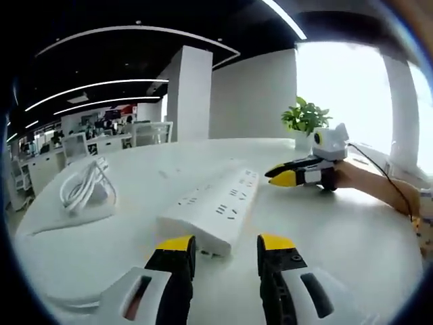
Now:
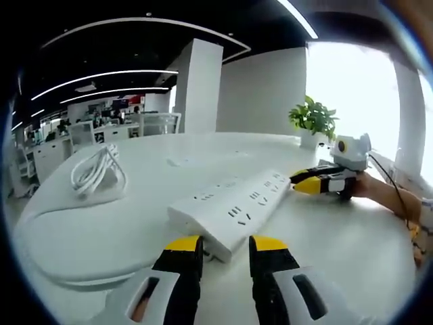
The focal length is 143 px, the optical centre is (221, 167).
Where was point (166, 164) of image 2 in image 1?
[158, 175]
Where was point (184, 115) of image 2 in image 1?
[176, 123]
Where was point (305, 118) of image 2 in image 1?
[298, 120]
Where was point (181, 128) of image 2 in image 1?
[174, 137]
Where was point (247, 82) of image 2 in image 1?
[238, 88]
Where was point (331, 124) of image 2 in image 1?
[325, 123]
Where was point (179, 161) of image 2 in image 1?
[172, 172]
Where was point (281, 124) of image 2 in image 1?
[274, 127]
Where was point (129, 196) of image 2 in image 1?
[120, 212]
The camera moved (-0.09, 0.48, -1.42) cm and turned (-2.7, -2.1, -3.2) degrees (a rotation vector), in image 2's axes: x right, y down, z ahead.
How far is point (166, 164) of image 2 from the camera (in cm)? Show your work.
In image 1: (158, 175)
Lens distortion: too large to triangulate
Depth by eye ≈ 29.1 cm
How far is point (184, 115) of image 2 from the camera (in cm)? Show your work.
In image 1: (176, 123)
Lens distortion: too large to triangulate
Depth by eye ≈ 225.8 cm
